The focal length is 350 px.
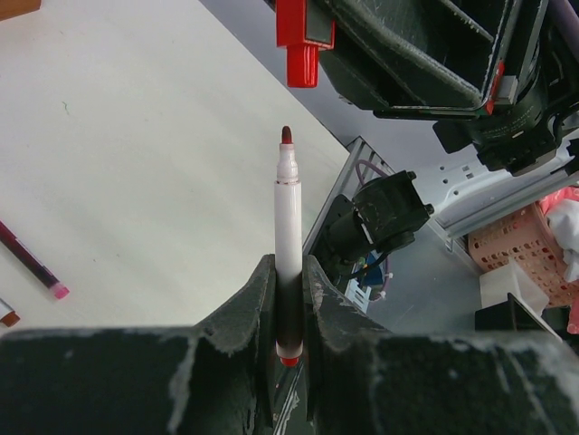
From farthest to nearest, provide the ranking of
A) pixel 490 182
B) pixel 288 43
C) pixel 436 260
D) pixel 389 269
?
pixel 436 260
pixel 389 269
pixel 490 182
pixel 288 43

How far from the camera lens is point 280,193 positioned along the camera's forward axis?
10.8 cm

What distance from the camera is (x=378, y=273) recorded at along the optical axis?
558mm

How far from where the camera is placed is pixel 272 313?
97 mm

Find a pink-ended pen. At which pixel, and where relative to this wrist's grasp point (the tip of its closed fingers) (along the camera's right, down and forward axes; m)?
(36, 269), offset (-0.203, 0.023, 0.128)

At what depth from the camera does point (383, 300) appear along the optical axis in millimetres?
538

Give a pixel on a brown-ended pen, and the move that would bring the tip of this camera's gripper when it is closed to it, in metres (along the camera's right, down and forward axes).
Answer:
(7, 314), offset (-0.205, 0.051, 0.103)

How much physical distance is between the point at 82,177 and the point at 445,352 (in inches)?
15.07

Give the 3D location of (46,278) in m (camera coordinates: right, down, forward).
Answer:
(-0.198, 0.049, 0.278)

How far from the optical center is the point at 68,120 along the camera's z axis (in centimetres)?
35.9

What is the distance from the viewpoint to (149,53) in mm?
479

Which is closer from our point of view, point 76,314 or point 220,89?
point 76,314

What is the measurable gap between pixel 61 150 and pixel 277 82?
0.410 m

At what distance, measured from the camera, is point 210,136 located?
1.561 ft

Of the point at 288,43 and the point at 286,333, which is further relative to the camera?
the point at 286,333

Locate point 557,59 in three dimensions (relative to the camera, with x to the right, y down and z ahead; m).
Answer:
(0.147, -0.088, 0.196)

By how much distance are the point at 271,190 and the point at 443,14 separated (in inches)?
15.55

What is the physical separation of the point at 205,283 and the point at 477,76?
315 millimetres

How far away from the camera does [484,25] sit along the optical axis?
12.7 centimetres
